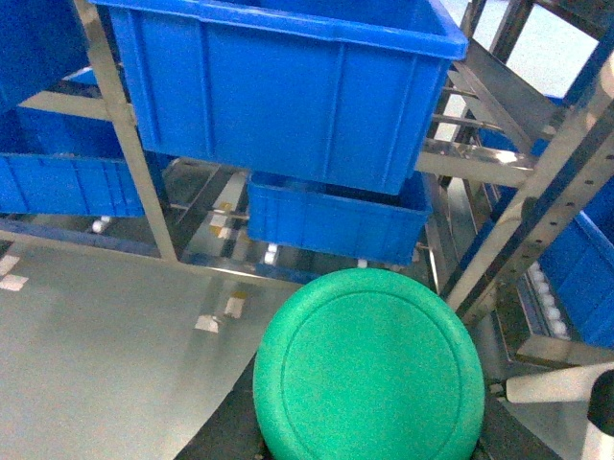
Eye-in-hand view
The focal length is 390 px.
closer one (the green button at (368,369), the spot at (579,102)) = the green button at (368,369)
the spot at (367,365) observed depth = 6.9cm
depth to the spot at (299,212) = 88.2cm
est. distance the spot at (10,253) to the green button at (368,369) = 144.7cm
